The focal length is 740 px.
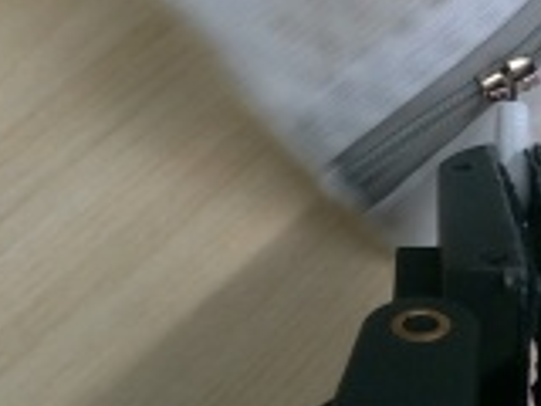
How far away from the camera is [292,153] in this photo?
128 millimetres

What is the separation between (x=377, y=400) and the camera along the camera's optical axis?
2.37 inches

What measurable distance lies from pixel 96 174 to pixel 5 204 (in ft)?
0.046

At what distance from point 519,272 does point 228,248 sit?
0.064 m

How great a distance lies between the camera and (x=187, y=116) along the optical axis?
0.137 m

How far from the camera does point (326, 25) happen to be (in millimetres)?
120

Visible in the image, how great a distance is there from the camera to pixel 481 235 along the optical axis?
0.079 meters

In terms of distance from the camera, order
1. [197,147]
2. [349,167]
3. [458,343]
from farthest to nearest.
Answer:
[197,147]
[349,167]
[458,343]

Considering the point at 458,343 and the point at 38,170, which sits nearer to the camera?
the point at 458,343

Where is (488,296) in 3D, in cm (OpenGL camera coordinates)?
(2.2, -1.0, -7.3)

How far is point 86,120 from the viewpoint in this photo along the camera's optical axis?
0.135 metres

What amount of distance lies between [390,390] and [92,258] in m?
0.076

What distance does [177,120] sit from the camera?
0.137 m

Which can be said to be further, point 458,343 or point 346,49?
point 346,49

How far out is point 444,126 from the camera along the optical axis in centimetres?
11.5

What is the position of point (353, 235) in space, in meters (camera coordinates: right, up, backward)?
(0.014, -0.005, -0.121)

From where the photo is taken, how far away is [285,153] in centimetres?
12.9

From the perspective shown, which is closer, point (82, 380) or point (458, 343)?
point (458, 343)

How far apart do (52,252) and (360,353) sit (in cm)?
7.3

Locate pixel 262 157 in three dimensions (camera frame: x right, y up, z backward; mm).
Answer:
(-1, 8, -134)

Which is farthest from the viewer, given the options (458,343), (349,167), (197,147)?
(197,147)

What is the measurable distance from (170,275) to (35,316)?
2.0 centimetres
